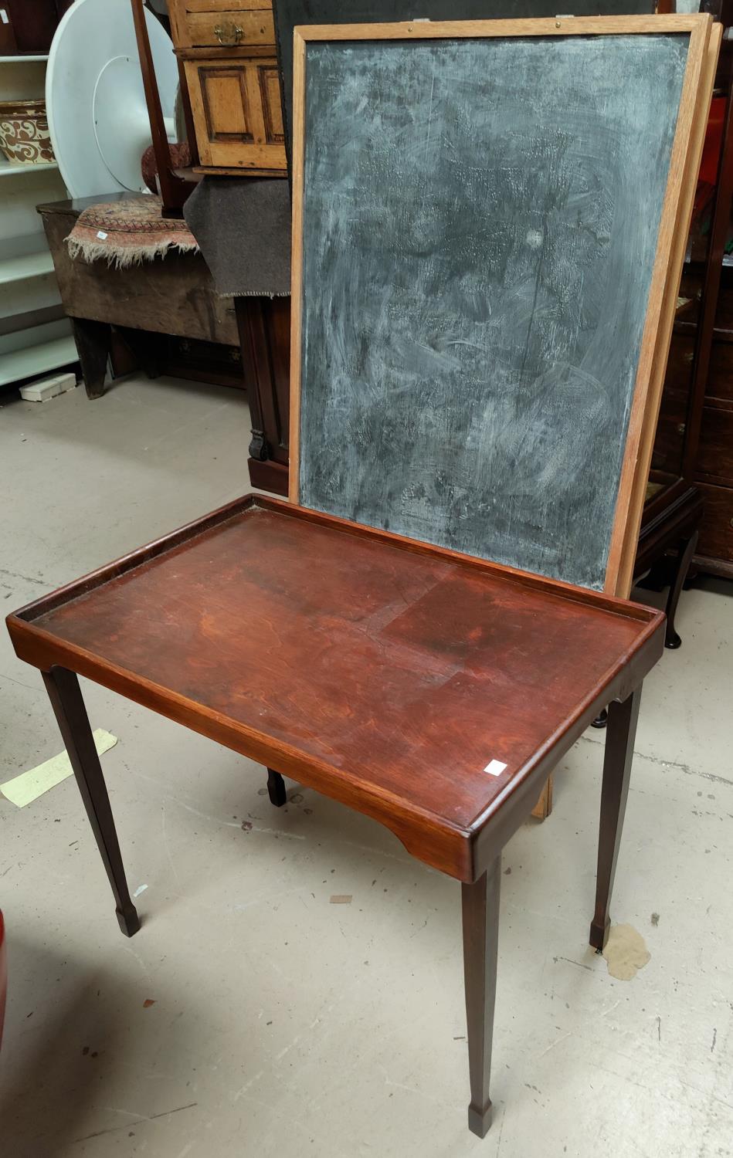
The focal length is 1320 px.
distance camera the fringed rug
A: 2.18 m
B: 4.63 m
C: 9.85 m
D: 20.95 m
B: 4.63 m
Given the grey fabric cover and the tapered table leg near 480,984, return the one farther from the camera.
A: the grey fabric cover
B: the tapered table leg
A: the grey fabric cover
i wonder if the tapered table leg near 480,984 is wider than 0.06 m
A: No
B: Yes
A: No
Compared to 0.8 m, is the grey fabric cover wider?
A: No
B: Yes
A: No
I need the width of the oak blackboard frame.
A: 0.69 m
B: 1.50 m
A: 0.69 m
